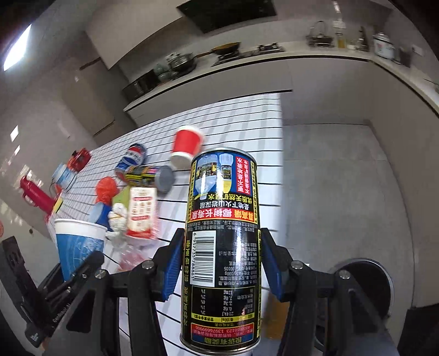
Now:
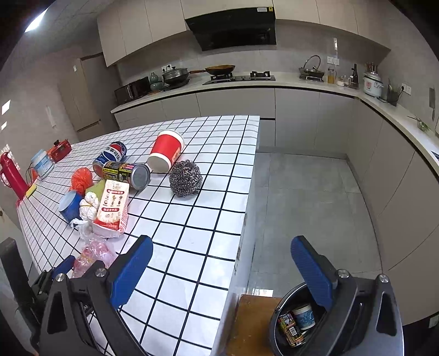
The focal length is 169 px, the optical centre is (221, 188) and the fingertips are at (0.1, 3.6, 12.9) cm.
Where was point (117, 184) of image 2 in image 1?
[143, 190]
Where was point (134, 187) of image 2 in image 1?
[160, 190]
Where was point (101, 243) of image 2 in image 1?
[135, 254]
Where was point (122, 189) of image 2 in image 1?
[149, 195]
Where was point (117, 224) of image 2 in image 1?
[149, 232]
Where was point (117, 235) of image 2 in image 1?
[151, 242]
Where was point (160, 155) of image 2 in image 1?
[182, 154]
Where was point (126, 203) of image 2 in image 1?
[155, 208]
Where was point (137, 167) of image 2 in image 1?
[160, 170]
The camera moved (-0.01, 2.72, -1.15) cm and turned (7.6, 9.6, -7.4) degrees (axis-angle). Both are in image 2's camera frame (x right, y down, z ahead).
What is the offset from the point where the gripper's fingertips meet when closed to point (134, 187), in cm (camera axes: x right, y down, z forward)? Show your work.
Same point in image 1: (160, 190)
Lens distortion: small
Without the rotation = (160, 190) rotated by (-7.6, -9.6, 7.4) degrees = (124, 203)
Parallax in y = 203 − 187 = 16 px
Pixels from centre = 203 − 188 = 15 px
Depth = (focal length × move down − pixels from centre × move ahead) / parallax = (169 × 2.72 − 15 × (-1.15)) / 16 = (459.68 − (-17.25)) / 16 = 476.93 / 16 = 29.8 cm
Right of the camera ≈ -16.9 cm
Down from the camera ≈ -0.3 cm
Offset = (right, down, depth) − fingertips = (-16.9, -0.3, 29.8) − (0.1, 3.6, 12.9) = (-17.0, -3.9, 16.9) cm
If I closed now, would that point be between the fingertips? no
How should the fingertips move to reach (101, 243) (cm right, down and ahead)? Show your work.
Same point in image 1: (135, 254)
Lens distortion: too large to triangulate
Depth ≈ 19.6 cm
Right of the camera ≈ -17.9 cm
Down from the camera ≈ 8.1 cm
Offset = (right, down, depth) − fingertips = (-17.9, 8.1, 19.6) − (0.1, 3.6, 12.9) = (-18.0, 4.5, 6.7) cm
If I closed now, would that point be between the fingertips? no
